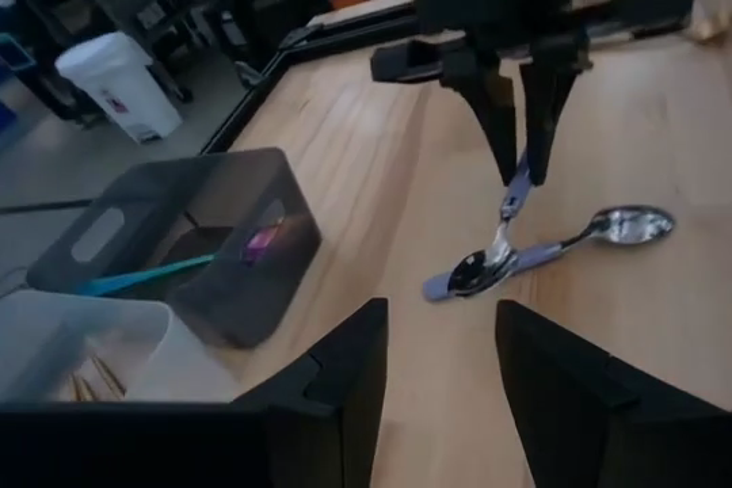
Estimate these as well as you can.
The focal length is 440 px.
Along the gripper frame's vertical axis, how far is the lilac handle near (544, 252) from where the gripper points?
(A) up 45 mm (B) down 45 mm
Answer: B
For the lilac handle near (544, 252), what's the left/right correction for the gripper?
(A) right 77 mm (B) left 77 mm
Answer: A
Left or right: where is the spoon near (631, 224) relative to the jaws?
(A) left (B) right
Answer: B
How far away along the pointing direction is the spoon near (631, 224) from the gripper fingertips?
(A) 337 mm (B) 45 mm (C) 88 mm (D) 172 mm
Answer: D
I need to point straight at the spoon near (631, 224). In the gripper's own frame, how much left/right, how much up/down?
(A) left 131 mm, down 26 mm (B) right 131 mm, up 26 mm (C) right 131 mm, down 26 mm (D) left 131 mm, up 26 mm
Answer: C
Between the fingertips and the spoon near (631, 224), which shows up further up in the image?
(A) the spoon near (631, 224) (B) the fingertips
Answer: A
